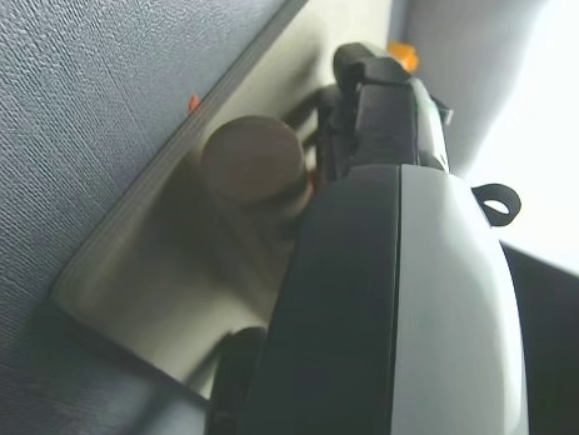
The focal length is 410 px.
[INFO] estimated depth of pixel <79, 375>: 13 cm
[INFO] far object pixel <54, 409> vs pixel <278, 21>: pixel <278, 21>
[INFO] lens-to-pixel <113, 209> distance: 12 cm
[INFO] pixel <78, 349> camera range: 13 cm
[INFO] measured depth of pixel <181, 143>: 13 cm
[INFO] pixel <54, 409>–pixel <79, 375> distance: 1 cm
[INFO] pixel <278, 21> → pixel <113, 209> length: 9 cm
